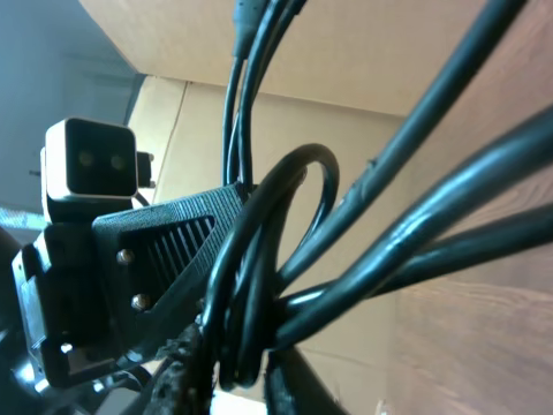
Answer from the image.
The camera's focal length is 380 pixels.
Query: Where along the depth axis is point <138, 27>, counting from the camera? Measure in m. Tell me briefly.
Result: The estimated depth of point <138, 27> from the camera is 0.742 m.
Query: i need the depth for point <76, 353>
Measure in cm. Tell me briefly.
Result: The distance from the camera to point <76, 353> is 14.9 cm.
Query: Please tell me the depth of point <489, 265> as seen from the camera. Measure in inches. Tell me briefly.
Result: Relative to the camera, point <489, 265> sits at a depth of 21.0 in.
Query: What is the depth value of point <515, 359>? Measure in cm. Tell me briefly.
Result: From the lens, point <515, 359> is about 44.1 cm away.
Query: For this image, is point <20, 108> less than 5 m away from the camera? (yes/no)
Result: yes
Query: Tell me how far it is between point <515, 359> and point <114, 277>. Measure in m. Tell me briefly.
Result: The 3D distance between point <515, 359> and point <114, 277> comes to 0.463 m.
